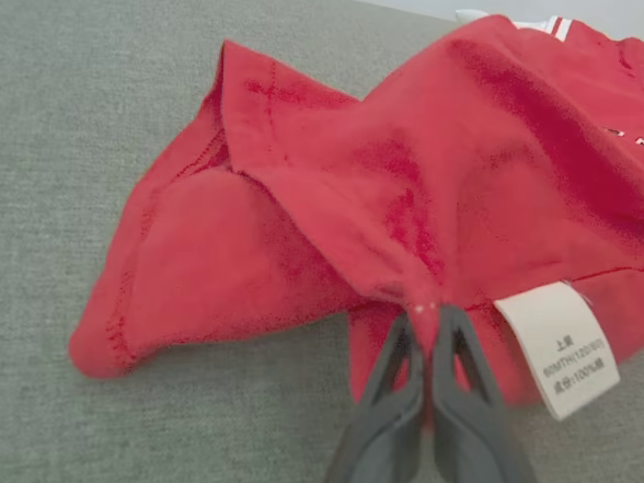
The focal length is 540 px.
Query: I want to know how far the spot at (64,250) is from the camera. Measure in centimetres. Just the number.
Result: 17.5
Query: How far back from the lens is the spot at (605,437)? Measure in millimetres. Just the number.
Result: 159
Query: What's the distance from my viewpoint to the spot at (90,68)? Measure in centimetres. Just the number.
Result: 24.7
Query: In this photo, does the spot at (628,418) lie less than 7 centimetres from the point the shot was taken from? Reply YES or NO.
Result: NO
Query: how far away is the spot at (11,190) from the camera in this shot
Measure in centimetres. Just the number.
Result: 18.8
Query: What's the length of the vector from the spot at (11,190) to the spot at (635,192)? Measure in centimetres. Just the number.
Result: 21.4
